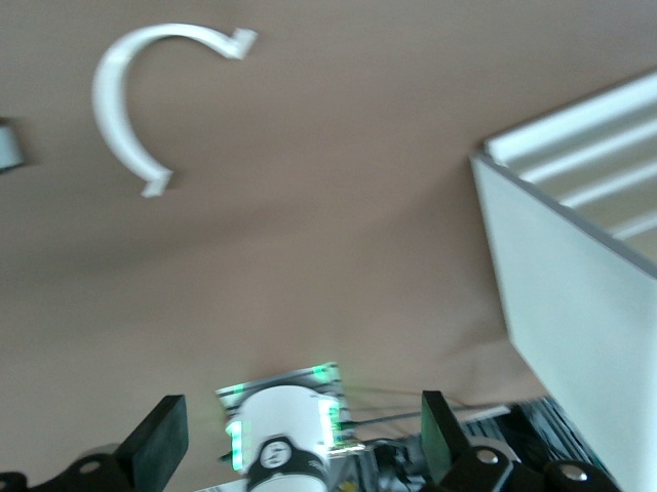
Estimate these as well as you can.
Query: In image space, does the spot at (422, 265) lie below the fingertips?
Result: No.
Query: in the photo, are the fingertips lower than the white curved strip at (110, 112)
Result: Yes.
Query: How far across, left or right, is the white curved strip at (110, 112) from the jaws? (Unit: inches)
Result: 8.3 inches to the left.
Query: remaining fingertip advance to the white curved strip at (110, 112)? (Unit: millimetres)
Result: 245 millimetres.
